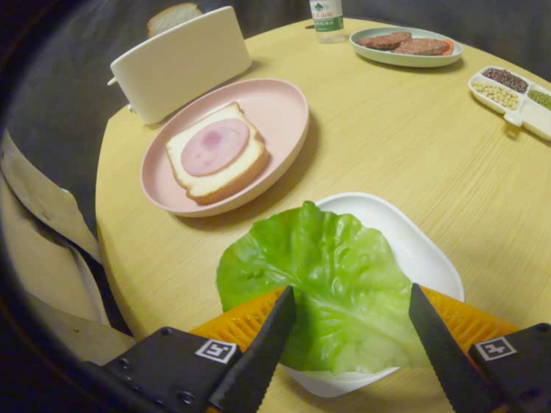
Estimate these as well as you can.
the round wooden desk at pixel (443, 164) depth from viewpoint (m): 0.182
estimated depth of the cream toaster at pixel (180, 64) (m): 0.305
the pink plate at pixel (284, 112) depth beyond the green lettuce leaf at pixel (317, 275) (m): 0.114
